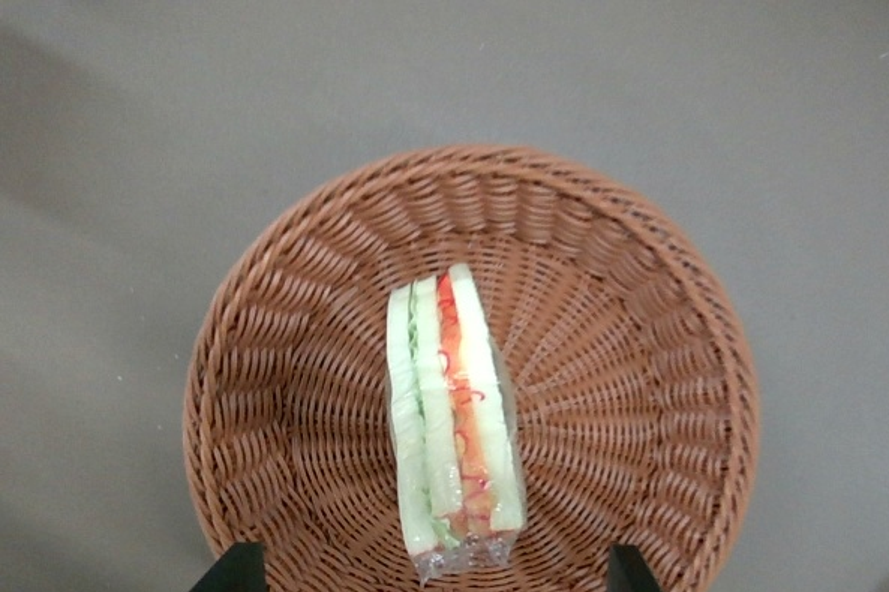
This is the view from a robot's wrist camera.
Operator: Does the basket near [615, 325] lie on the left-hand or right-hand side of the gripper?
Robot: right
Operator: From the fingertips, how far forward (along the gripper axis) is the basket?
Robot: ~0.181 m
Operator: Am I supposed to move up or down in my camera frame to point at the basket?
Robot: up
